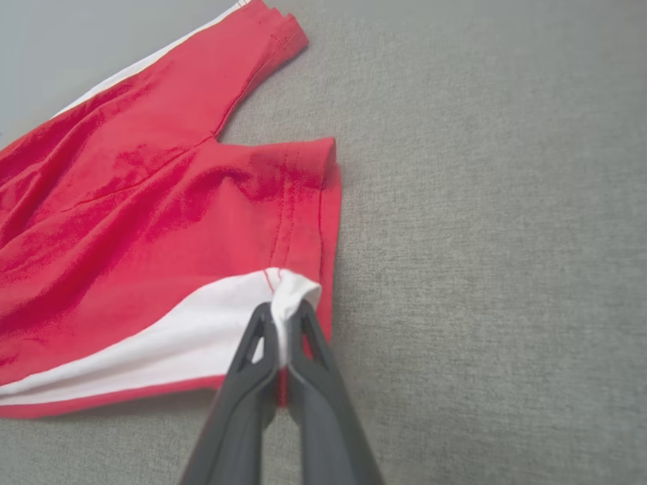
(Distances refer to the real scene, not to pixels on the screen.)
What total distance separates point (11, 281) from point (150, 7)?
64.0 cm

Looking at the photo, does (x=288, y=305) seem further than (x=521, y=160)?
No

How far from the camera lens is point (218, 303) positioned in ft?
0.475

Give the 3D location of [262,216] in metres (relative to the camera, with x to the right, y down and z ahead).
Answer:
(-0.027, -0.011, 0.167)

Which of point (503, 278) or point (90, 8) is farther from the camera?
point (90, 8)

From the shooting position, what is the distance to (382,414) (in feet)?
0.408

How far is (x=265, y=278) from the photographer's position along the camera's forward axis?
0.459 feet

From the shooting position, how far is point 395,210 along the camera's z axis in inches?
6.27

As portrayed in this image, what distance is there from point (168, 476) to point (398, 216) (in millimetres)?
140

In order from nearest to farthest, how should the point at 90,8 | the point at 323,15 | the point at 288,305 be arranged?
the point at 288,305 → the point at 323,15 → the point at 90,8

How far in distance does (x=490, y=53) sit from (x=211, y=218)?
0.154 m

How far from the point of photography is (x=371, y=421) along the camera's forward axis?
0.410 feet

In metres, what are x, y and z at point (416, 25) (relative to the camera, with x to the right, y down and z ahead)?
(0.054, -0.126, 0.228)

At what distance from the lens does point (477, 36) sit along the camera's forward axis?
0.201 meters

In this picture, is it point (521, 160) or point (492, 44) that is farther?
point (492, 44)

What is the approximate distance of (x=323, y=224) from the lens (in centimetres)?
16.1

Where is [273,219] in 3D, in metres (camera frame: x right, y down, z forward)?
(-0.022, -0.010, 0.165)

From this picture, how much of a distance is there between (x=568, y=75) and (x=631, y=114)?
32 millimetres

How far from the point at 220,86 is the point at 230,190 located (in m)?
0.113

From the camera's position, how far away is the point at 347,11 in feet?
0.883

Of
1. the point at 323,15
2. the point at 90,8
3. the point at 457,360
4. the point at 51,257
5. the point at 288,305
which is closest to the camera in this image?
the point at 288,305

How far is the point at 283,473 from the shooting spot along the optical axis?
0.127 metres
